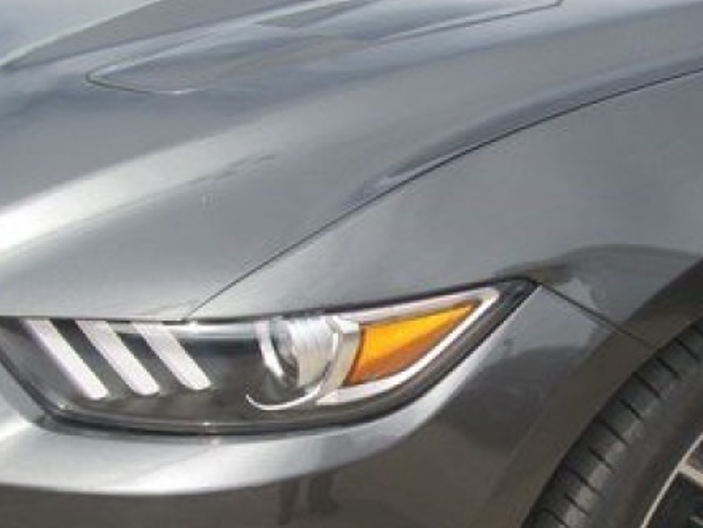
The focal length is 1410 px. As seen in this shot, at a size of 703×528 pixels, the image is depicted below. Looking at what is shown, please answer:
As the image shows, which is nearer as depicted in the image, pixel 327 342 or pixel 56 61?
pixel 327 342

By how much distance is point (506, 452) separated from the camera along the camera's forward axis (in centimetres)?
155

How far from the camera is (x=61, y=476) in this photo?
155cm

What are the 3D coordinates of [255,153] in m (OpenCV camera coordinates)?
(-0.11, -0.13, 1.65)

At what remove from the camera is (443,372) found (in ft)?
5.06

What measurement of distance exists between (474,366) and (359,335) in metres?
0.13

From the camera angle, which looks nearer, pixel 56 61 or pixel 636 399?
pixel 636 399

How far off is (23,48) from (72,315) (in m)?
0.59

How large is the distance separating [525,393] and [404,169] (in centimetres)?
29

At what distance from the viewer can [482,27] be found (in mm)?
1856

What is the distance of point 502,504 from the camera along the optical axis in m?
1.56

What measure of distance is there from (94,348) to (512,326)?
0.46 meters

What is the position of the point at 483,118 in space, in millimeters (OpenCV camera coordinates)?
(155, -169, 1659)

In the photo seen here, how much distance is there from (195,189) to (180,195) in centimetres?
2

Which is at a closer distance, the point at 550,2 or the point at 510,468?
the point at 510,468

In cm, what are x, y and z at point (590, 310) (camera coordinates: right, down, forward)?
(27, 5, 157)

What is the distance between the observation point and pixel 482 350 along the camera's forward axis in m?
1.54

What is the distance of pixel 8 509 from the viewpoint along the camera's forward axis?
1.57 meters

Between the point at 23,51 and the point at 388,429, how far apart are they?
83 cm

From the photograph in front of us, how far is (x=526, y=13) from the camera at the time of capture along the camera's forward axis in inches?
74.7

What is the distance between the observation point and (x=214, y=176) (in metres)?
1.63
